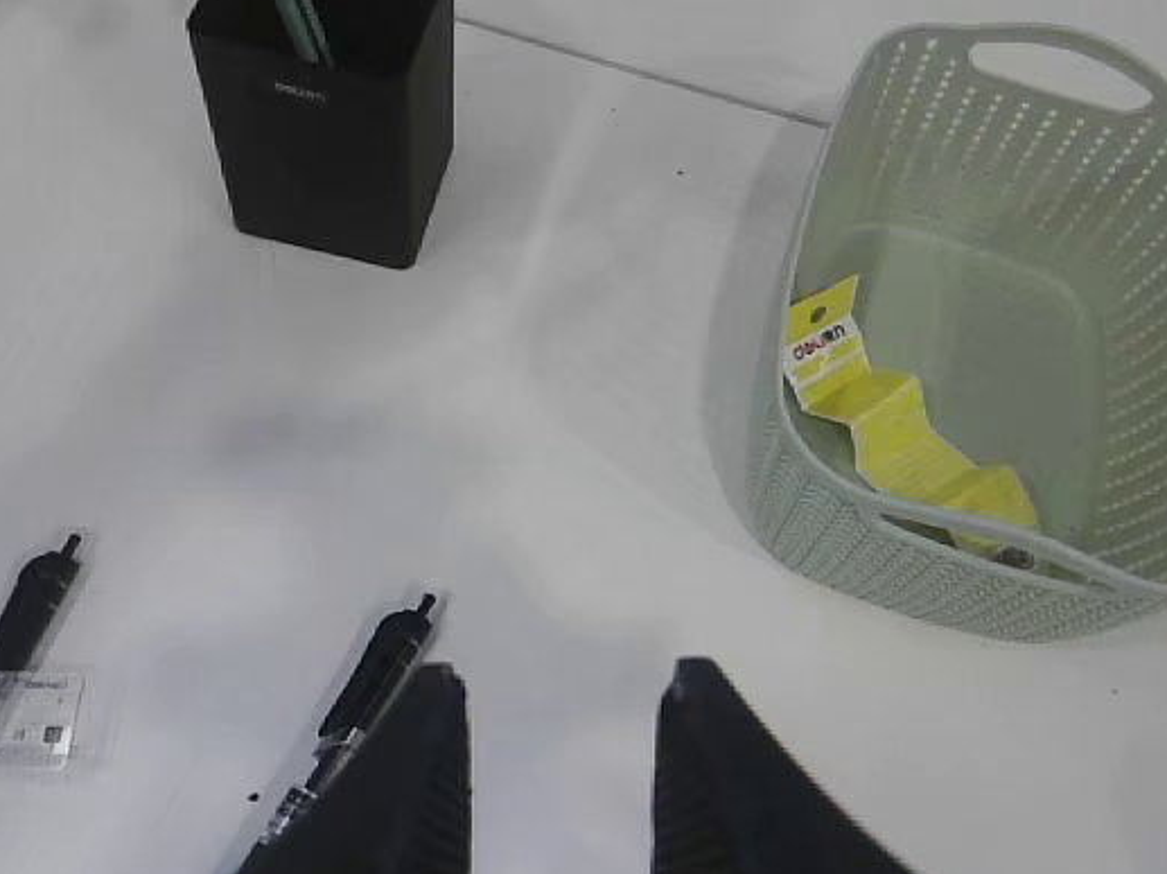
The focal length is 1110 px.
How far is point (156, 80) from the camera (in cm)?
48.4
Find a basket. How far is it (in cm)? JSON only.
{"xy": [1064, 256], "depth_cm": 46.6}
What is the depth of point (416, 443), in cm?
41.4
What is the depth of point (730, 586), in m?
0.40
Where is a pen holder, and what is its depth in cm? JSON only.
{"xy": [330, 154], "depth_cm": 39.6}
